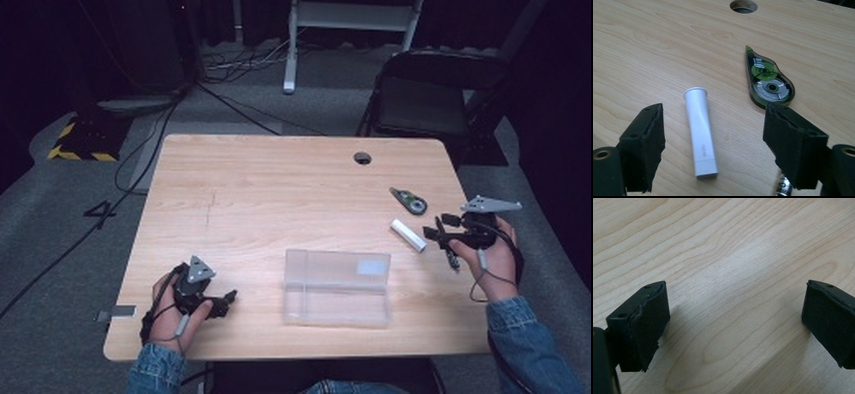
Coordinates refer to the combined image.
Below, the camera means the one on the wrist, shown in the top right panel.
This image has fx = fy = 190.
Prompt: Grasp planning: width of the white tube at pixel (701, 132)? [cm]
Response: 1.8 cm or so.

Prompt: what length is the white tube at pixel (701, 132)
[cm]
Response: Roughly 8.8 cm at its longest.

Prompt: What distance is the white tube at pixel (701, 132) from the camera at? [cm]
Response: 17.3 cm.

